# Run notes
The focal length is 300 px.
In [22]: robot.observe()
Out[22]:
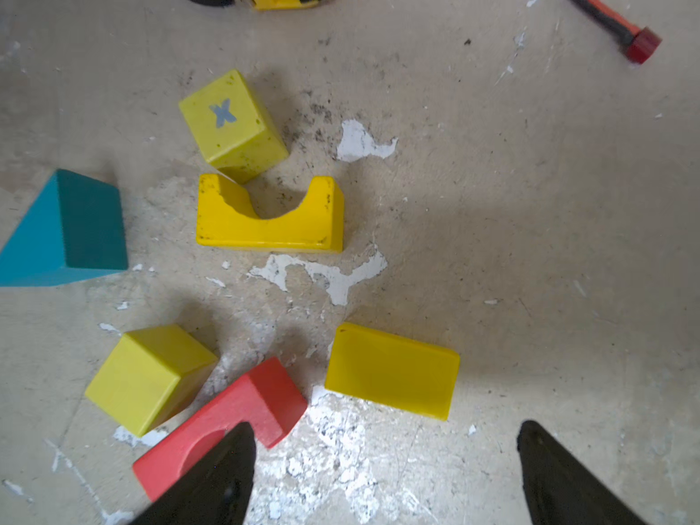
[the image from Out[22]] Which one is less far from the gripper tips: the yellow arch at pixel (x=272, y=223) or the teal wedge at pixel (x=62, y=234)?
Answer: The yellow arch.
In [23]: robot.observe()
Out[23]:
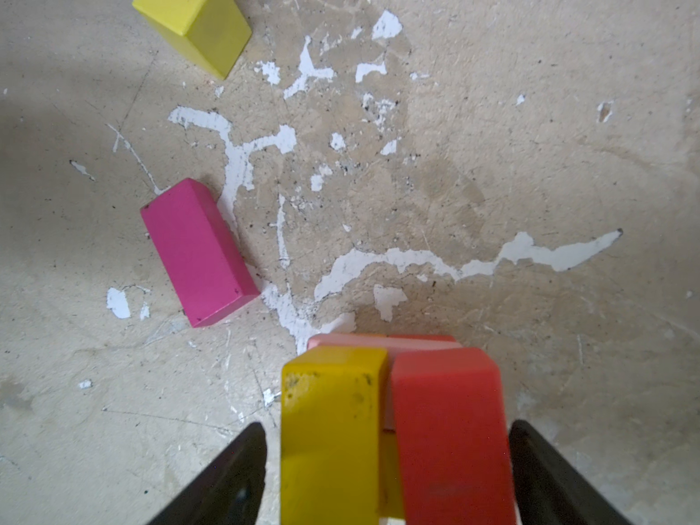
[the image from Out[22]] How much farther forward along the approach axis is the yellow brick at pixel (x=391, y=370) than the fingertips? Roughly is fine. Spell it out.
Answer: Forty-two millimetres.
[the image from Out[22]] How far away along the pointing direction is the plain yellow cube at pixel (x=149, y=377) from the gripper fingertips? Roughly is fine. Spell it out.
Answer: Thirty-one millimetres.
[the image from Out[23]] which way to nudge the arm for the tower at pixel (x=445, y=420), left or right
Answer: Right.
